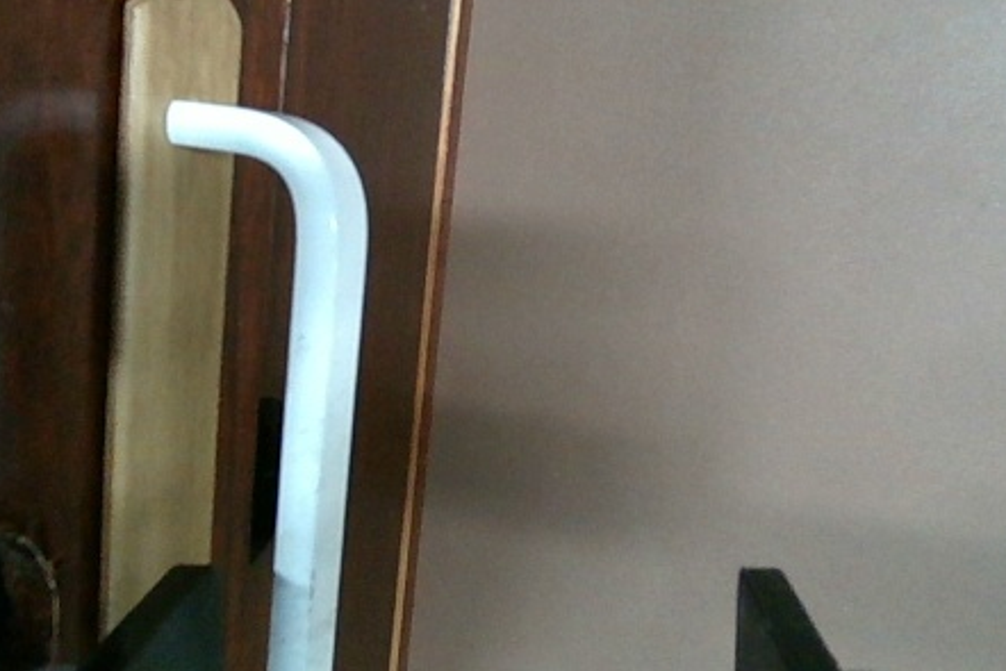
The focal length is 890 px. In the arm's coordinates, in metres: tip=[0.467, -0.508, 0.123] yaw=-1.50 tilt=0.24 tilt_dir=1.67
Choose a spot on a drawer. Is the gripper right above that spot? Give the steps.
Drawer: pixel (139, 180)
Spot straight below the gripper: (598, 428)
Gap right in the image ≈ -0.044 m
Gap up in the image ≈ 0.081 m
Image right, in the arm's axes = (cos(yaw), sin(yaw)) = (cos(-1.50), sin(-1.50)) = (0.071, -0.997)
Image up, in the arm's axes = (-sin(yaw), cos(yaw)) = (0.997, 0.071)
Move = gap right × image right + gap up × image up = -0.044 × (0.071, -0.997) + 0.081 × (0.997, 0.071) = (0.078, 0.050) m
Target = tip + move = (0.467, -0.508) + (0.078, 0.050) = (0.545, -0.458) m
Distance to move = √(0.078² + 0.050²) = 0.093 m
Lined up (within 0.02 m)? 0.093 ≥ 0.02, so no
